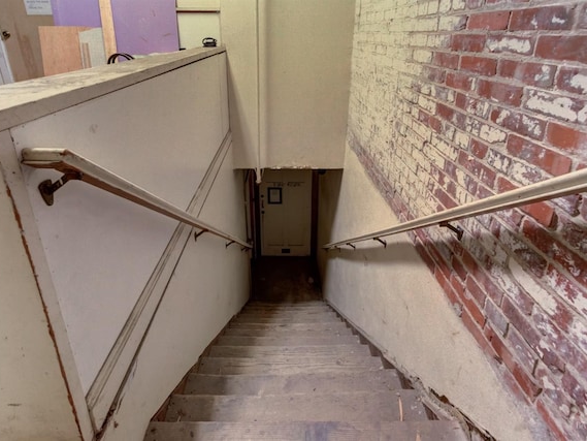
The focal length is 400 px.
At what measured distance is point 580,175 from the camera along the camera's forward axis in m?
0.75

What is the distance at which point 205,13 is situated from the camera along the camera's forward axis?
375 centimetres

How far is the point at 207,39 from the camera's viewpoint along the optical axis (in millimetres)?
3589

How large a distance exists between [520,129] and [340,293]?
3504 millimetres

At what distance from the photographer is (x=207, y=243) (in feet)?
9.25

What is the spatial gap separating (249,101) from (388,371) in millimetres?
2806

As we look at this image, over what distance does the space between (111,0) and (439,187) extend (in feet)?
12.0

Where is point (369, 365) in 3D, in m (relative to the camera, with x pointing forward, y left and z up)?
(2.46, -0.47, -0.89)

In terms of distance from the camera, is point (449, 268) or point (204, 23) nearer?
point (449, 268)

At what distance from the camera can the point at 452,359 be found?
1.59m

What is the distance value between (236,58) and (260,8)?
1.58ft

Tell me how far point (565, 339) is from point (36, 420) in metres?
1.36

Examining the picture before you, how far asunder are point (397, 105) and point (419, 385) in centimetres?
149

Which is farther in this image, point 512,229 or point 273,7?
point 273,7

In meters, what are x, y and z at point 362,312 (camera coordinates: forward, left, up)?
(3.30, -0.57, -0.76)

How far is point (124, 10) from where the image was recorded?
3763 millimetres

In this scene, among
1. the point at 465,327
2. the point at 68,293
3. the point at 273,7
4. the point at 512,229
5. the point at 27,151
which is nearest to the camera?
the point at 27,151

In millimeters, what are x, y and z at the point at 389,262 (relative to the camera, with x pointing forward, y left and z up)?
(2472, -589, -260)

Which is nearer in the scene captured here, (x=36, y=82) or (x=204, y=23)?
(x=36, y=82)

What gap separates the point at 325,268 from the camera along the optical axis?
567cm

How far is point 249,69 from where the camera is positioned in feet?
12.5

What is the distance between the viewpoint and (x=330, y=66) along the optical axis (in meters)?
3.87

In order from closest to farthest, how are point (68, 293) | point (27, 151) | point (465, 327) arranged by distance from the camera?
point (27, 151)
point (68, 293)
point (465, 327)
